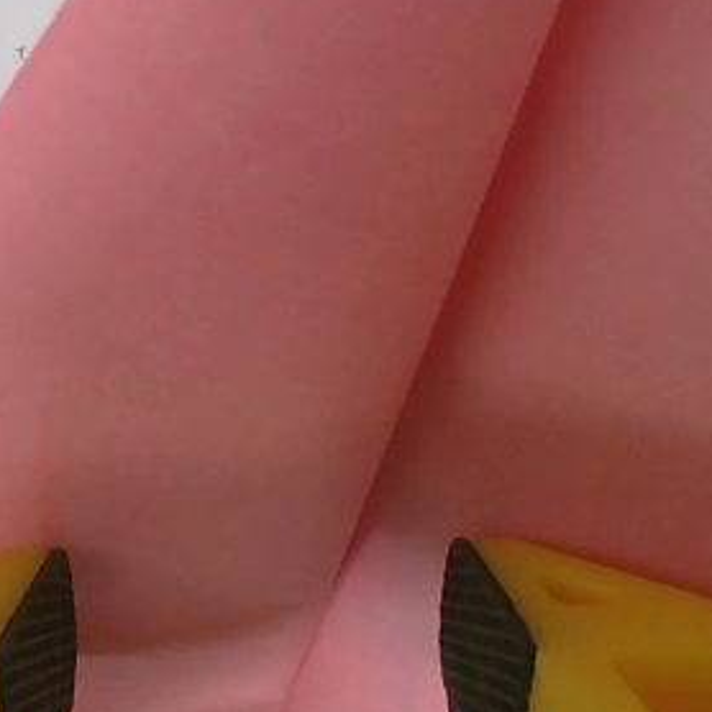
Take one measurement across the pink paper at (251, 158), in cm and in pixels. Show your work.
True size ≈ 3.9 cm
Edge pixels: (32, 62), (461, 250)
Apparent size = sqrt((461 - 32)^2 + (250 - 62)^2) = 468 px
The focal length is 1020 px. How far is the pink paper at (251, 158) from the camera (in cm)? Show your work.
Distance = focal length * true size / apparent size = 1020 * 3.9 / 468 = 8.5 cm
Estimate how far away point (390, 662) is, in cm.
10.1
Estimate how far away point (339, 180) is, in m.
0.08
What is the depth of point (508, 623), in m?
0.08
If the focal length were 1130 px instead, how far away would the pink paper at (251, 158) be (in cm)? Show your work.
Distance = focal length * true size / apparent size = 1130 * 3.9 / 468 = 9.4 cm
